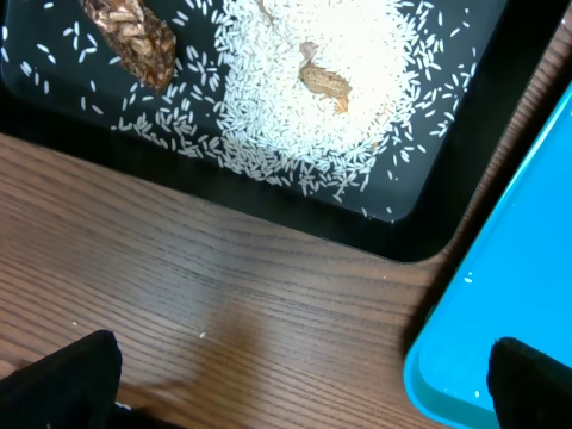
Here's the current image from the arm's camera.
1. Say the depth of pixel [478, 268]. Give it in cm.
about 24.7 cm
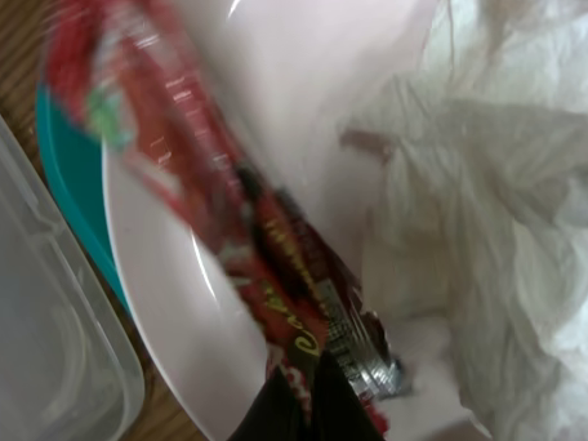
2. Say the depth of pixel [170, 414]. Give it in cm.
about 14.6 cm
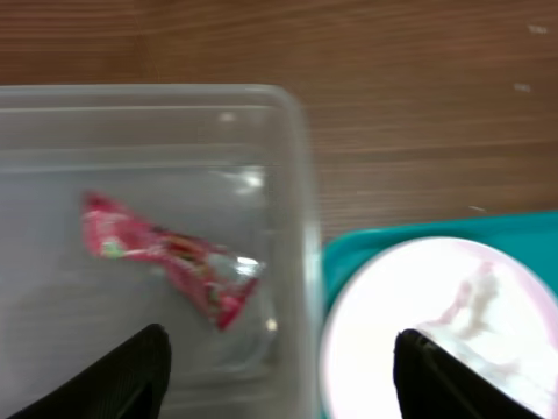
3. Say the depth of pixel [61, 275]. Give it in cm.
about 28.2 cm
